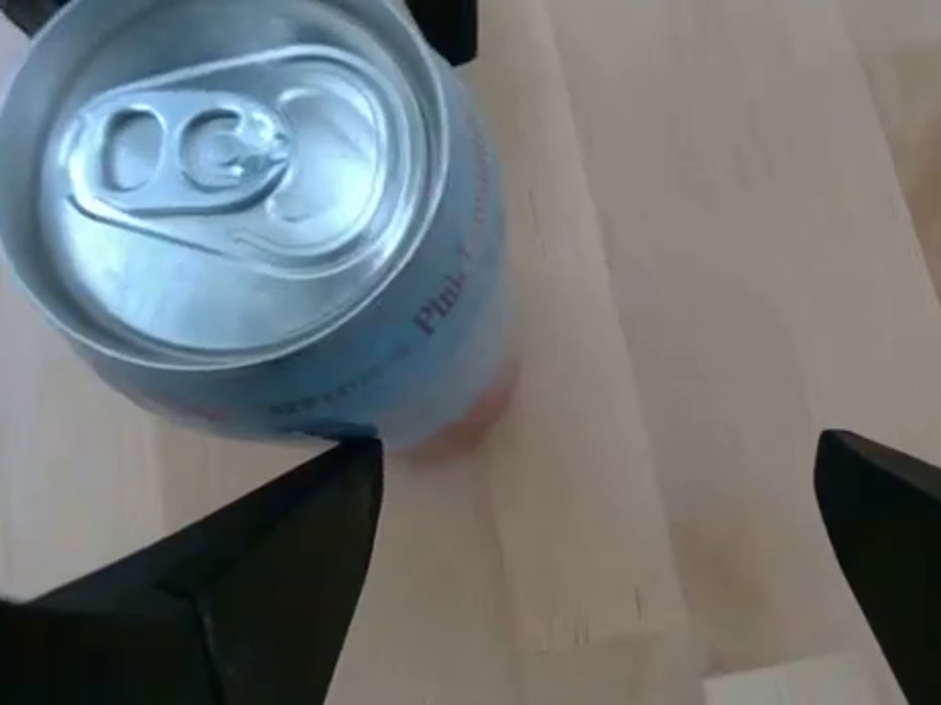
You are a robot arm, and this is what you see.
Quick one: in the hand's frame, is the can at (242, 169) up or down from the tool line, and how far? up by 4.9 cm
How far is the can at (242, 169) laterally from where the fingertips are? left by 5.2 cm
